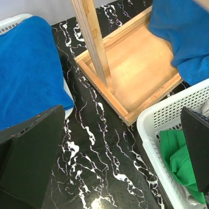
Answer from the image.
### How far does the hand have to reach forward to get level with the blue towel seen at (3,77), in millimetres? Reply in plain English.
To be level with the blue towel seen at (3,77), the gripper must still advance 238 millimetres.

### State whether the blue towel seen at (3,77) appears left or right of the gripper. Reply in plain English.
The blue towel seen at (3,77) is positioned to the gripper's left.

